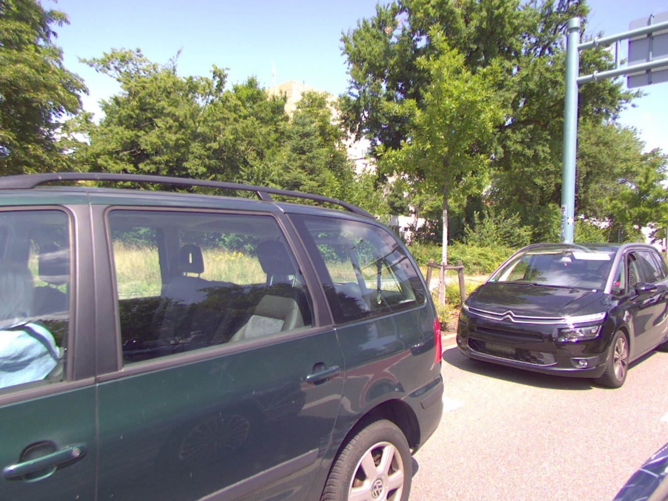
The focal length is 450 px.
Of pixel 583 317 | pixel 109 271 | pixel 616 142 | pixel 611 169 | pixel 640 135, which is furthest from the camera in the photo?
pixel 640 135

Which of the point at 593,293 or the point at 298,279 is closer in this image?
the point at 298,279

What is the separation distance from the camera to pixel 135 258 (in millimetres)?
1636

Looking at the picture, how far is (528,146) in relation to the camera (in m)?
24.1

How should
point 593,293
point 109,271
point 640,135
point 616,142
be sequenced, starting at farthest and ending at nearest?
point 640,135
point 616,142
point 593,293
point 109,271

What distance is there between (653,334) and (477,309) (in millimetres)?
2365

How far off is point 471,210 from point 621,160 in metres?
16.7

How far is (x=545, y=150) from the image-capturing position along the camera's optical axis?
78.5 feet

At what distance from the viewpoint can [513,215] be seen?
25.5 m

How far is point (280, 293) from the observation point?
3722 mm

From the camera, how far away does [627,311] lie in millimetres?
5525

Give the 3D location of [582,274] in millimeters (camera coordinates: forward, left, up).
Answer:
(8023, -4165, -393)

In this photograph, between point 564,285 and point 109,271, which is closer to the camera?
point 109,271

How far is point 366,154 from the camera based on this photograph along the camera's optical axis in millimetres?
9138

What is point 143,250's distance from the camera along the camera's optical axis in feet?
4.43

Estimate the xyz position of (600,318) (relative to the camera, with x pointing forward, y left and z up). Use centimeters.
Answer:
(502, -279, -69)

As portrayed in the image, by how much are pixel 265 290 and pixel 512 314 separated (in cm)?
317

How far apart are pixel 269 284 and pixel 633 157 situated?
43120 mm

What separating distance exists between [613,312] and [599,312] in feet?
0.55

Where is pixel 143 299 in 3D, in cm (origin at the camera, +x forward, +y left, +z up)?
(299, 132, -33)

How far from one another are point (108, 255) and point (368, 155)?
7.95 meters

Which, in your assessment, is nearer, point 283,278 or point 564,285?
point 283,278

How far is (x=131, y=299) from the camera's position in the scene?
2.86m
